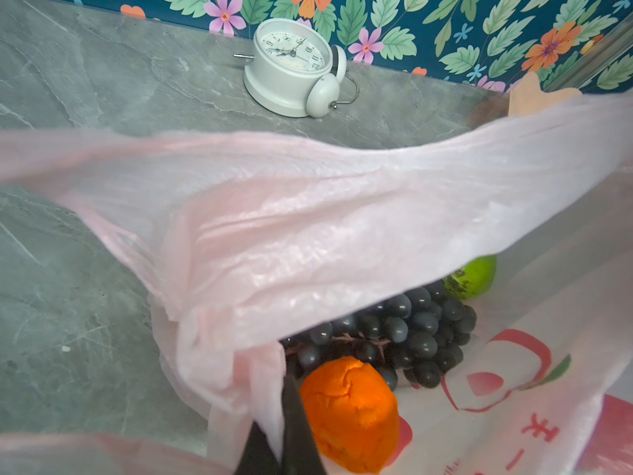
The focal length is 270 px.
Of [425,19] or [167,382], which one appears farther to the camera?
[425,19]

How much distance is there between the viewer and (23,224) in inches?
7.42

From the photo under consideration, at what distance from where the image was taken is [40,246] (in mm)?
187

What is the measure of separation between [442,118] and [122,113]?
472 millimetres

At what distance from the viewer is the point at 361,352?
0.668 feet

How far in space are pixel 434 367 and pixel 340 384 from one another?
0.242 ft

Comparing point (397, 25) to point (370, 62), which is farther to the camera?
point (370, 62)

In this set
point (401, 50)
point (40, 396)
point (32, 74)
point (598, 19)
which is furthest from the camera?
point (598, 19)

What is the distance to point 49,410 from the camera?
152 millimetres

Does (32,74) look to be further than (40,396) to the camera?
Yes

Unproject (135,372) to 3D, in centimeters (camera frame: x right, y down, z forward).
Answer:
(-13.2, 9.2, 17.8)

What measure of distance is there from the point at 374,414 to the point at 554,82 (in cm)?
79.8

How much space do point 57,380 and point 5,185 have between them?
164 mm

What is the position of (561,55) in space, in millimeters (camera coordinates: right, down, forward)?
(479, -337, 602)

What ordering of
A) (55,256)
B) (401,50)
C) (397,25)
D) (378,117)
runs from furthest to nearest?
(401,50) → (397,25) → (378,117) → (55,256)

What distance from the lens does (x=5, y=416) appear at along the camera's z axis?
0.467 feet

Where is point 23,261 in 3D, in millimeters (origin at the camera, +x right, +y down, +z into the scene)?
(-228, 18, 178)

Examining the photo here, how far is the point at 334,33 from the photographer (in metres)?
0.456

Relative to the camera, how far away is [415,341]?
203 millimetres

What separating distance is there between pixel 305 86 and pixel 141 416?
34.3cm

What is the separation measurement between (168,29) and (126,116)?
168 millimetres

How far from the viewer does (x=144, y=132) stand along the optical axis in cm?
26.5

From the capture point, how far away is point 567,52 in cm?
60.1
